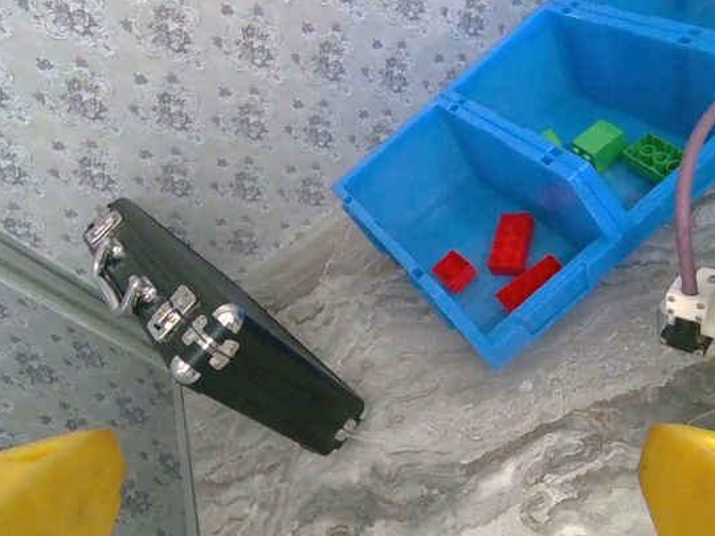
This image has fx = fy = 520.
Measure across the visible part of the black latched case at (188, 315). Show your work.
Physical size: about 32.7 cm
Endpoints: (89, 227), (335, 447)
Size in pixels = sqrt((335 - 89)^2 + (447 - 227)^2) = 330 px
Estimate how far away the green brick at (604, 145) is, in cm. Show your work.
Physical size: about 4.0 cm
Endpoints: (585, 130), (617, 156)
Size in pixels = sqrt((617 - 585)^2 + (156 - 130)^2) = 41 px
Distance = focal length * physical size / size in pixels = 520 * 4.0 / 41 = 50.7 cm
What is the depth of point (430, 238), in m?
0.588
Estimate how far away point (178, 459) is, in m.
0.653
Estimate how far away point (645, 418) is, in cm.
39.0
